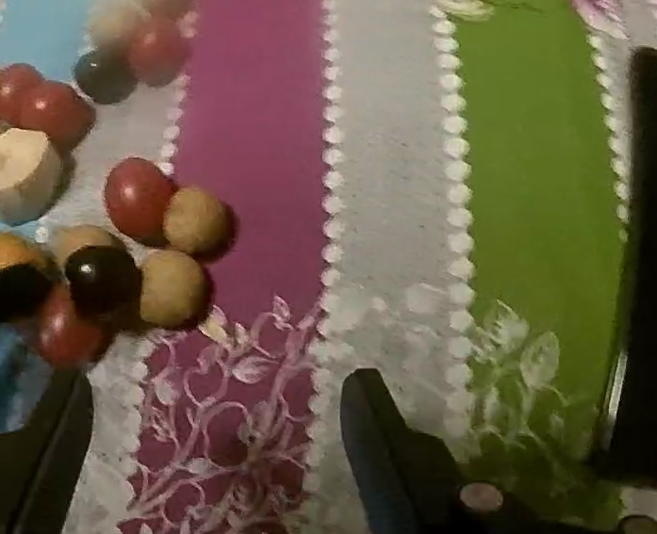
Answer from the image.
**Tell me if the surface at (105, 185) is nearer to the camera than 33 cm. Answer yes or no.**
Yes

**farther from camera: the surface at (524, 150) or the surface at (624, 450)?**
The surface at (524, 150)

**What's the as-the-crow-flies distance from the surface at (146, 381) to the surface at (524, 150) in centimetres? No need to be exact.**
About 16 cm

